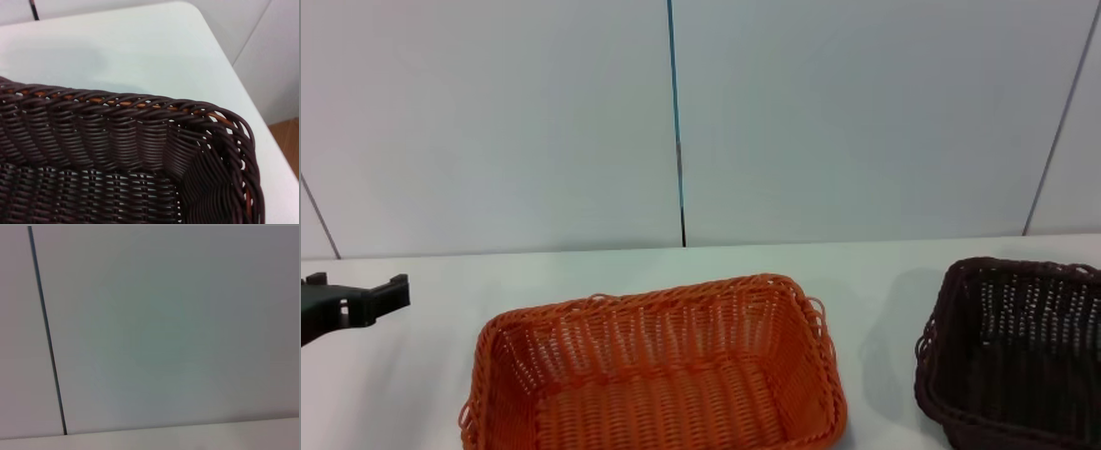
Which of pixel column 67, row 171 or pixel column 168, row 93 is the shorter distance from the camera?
The nearer one is pixel column 67, row 171.
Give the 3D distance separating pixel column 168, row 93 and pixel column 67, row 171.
Close to 17.6 cm.
